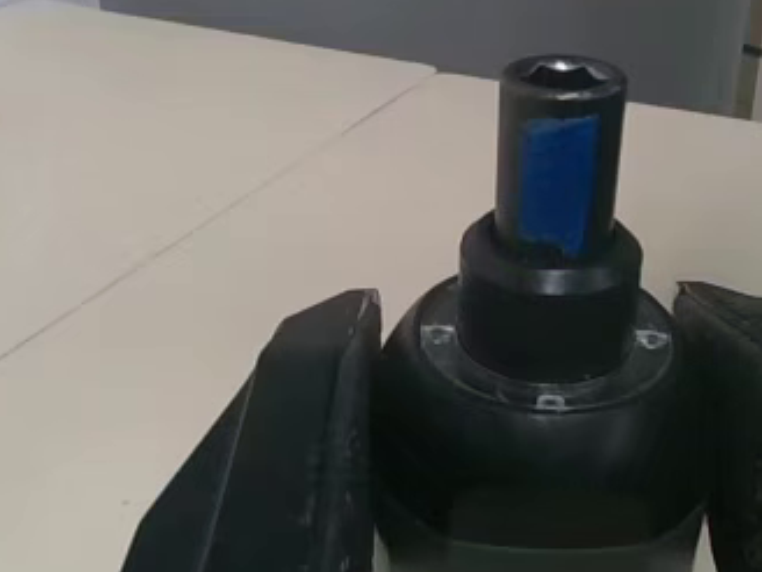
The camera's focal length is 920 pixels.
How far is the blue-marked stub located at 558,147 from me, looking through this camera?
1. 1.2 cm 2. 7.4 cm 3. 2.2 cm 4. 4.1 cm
2.
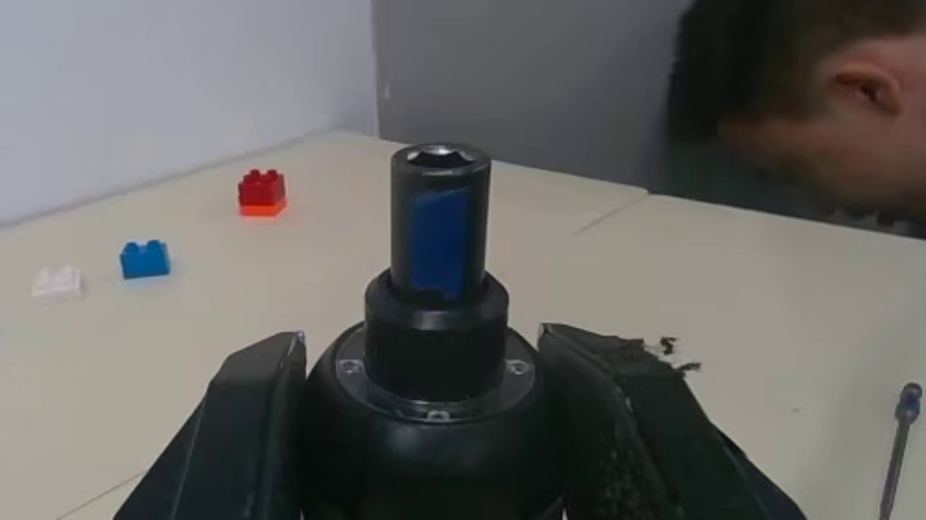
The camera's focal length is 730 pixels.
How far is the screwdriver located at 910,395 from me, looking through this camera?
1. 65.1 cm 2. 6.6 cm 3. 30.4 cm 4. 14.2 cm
3.
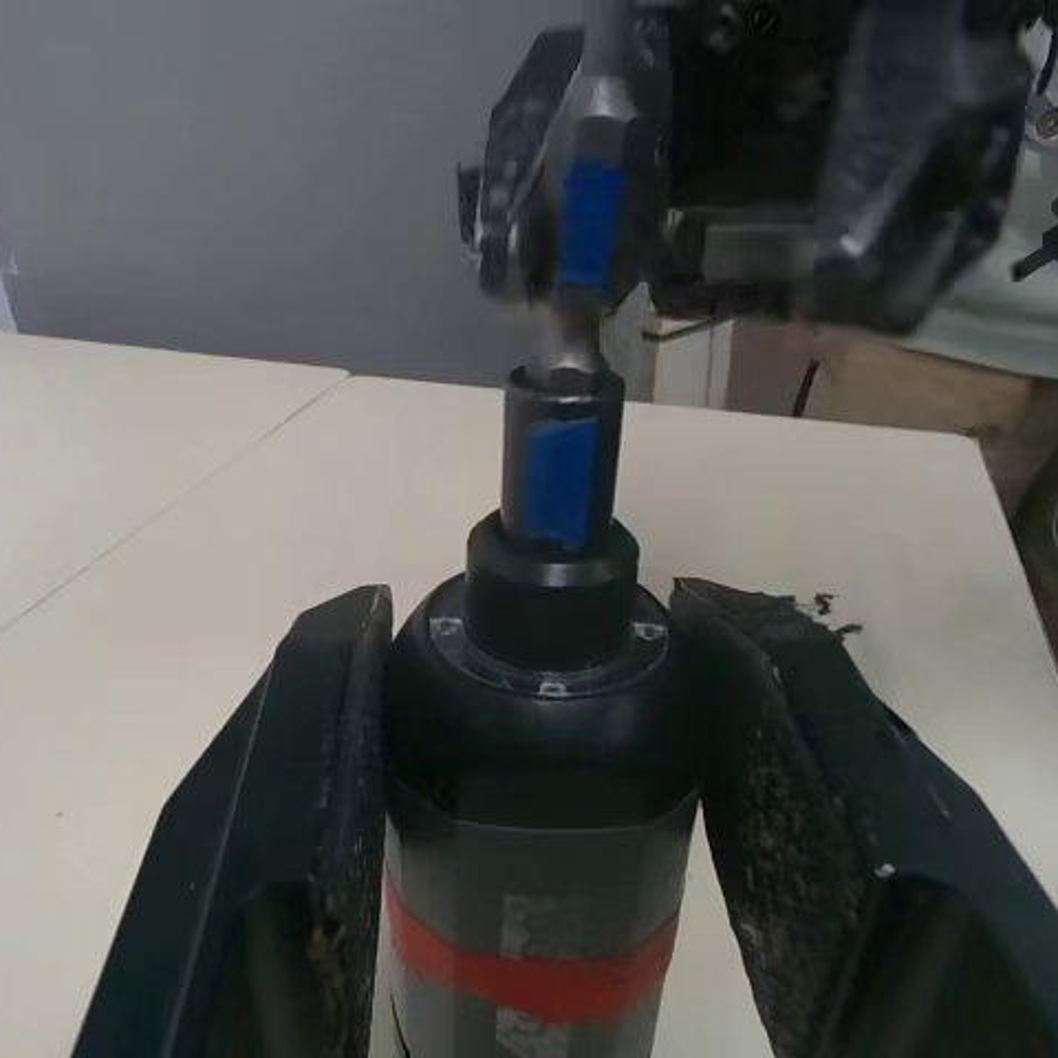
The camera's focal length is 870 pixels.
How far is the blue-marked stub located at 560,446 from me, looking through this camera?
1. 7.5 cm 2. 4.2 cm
1.
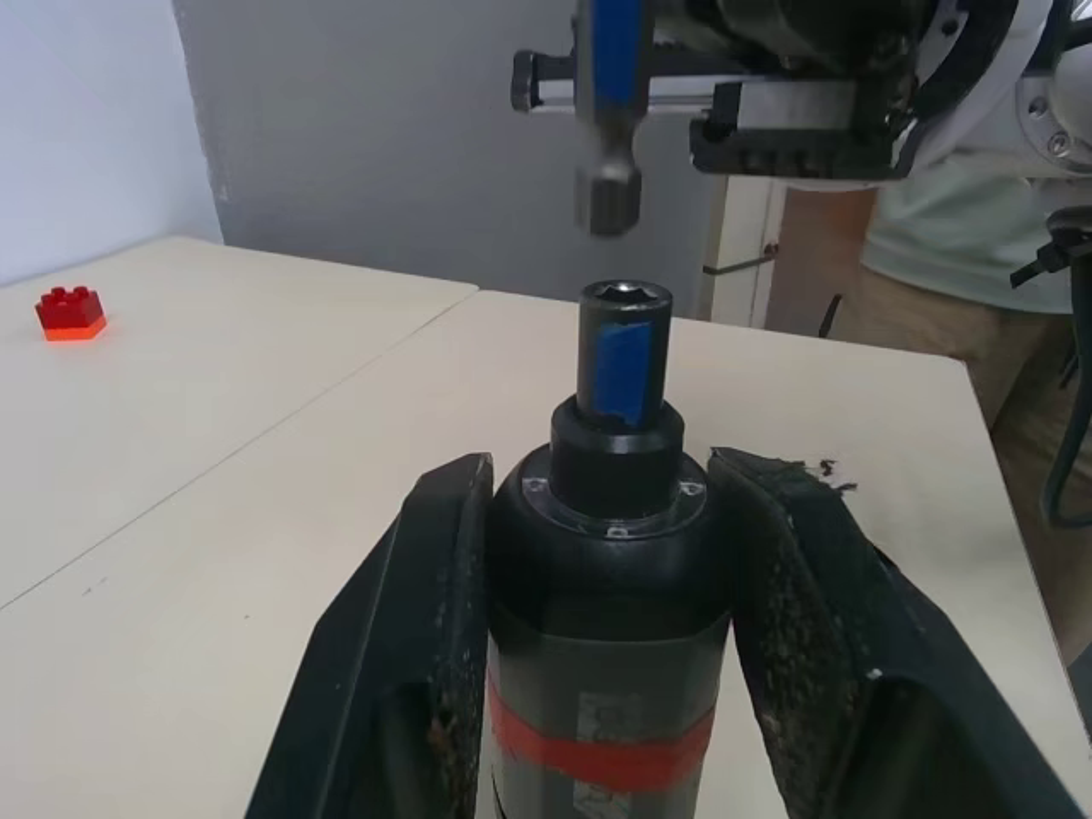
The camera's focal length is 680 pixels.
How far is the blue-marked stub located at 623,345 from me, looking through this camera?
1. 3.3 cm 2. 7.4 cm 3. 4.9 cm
2.
